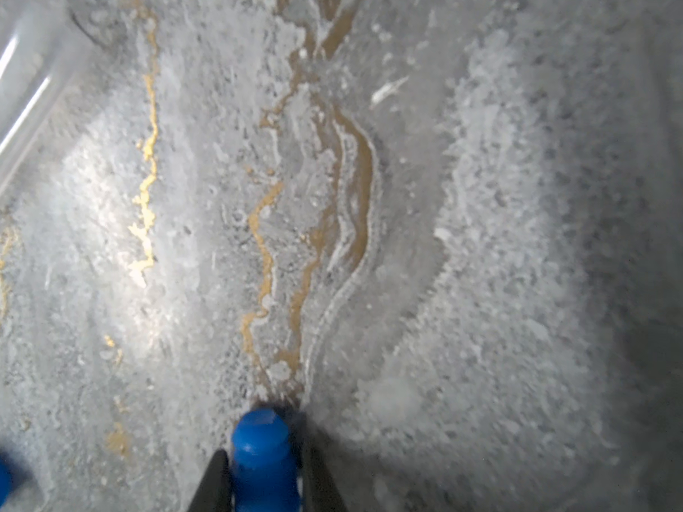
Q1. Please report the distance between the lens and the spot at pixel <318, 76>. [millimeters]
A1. 81 millimeters

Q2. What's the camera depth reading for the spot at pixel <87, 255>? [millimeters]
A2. 84 millimeters

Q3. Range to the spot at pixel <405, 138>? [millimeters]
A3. 84 millimeters

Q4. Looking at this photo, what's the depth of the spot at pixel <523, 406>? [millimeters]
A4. 95 millimeters

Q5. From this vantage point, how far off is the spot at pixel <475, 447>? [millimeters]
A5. 96 millimeters

